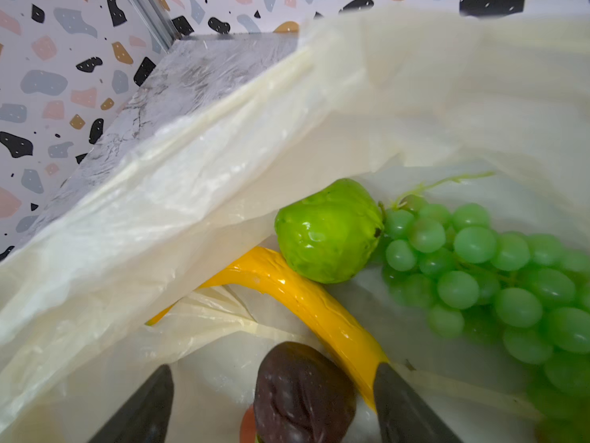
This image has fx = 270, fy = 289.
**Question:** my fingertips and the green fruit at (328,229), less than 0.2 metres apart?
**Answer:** yes

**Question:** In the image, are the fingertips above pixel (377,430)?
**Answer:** yes

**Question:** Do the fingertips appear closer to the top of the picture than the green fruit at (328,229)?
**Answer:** no

